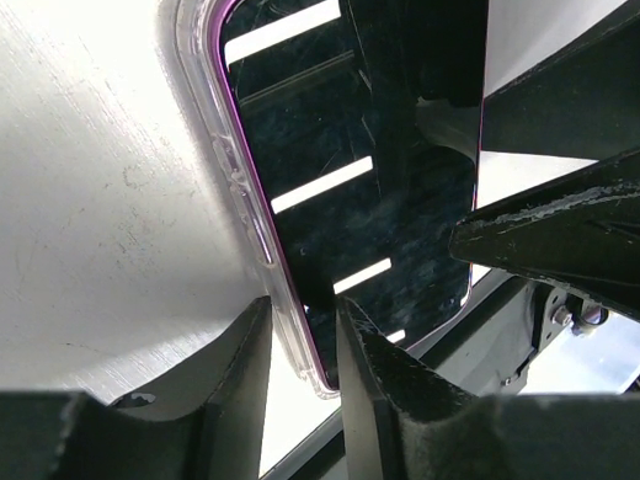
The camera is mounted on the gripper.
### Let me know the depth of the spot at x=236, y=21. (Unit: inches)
3.8

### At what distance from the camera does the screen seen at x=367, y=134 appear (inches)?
5.0

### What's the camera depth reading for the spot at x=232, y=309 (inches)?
5.5

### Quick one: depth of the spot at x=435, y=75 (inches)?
5.1

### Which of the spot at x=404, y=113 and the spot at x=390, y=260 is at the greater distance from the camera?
spot at x=390, y=260

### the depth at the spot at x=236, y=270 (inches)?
5.3

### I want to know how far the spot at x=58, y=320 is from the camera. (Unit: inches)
4.2

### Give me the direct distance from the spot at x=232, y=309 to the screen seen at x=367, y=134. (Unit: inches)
2.4

